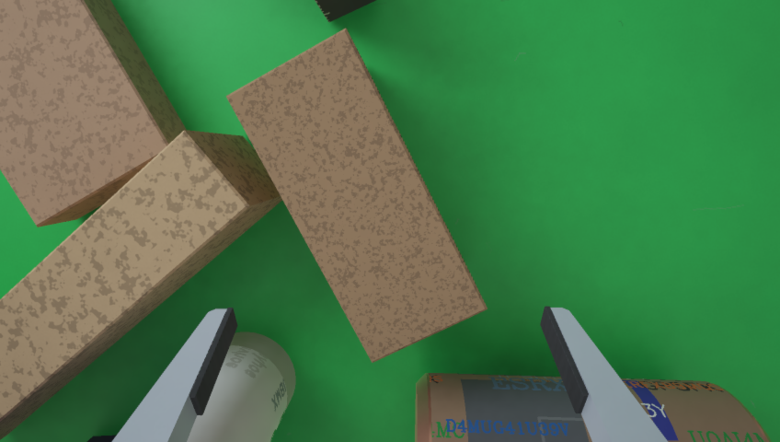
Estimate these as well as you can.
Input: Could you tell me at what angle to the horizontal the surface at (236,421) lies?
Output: About 90 deg.
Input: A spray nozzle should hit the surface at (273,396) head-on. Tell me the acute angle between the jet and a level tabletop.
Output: About 0 deg.
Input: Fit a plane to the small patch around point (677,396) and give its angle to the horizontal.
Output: About 84 deg.
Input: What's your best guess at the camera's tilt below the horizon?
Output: About 81 deg.
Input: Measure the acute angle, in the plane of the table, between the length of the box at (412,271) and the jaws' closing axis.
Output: About 63 deg.
